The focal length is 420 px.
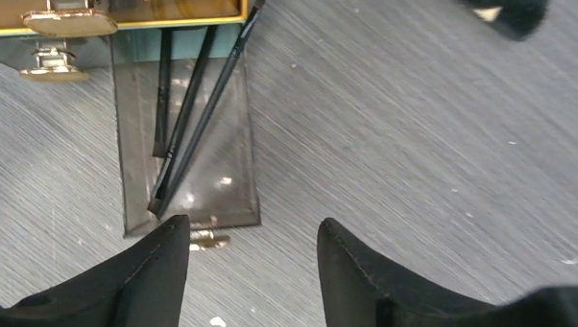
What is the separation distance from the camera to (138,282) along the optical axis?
0.279ft

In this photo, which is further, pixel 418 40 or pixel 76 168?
pixel 418 40

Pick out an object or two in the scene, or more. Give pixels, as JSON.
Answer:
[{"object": "clear drawer", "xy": [236, 204]}]

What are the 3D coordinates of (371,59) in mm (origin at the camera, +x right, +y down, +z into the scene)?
(60, -77, 317)

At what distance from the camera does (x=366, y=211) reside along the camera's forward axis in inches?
12.34

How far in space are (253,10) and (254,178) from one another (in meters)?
0.121

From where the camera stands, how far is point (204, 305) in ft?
0.977

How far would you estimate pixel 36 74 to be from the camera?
24.3 cm

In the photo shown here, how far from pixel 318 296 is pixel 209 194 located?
0.111m

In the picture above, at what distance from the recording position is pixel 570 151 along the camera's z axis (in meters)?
0.332

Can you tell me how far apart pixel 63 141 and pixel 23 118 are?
0.110 feet

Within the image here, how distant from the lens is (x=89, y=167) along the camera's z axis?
0.292 metres

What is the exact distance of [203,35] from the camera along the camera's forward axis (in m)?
0.298

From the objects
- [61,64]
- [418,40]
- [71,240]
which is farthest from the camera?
[418,40]

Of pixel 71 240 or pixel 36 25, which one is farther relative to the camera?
pixel 71 240

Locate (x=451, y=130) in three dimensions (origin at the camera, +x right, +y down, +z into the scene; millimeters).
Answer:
(122, -24, 322)

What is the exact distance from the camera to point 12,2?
0.186 m

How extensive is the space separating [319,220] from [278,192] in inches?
1.43
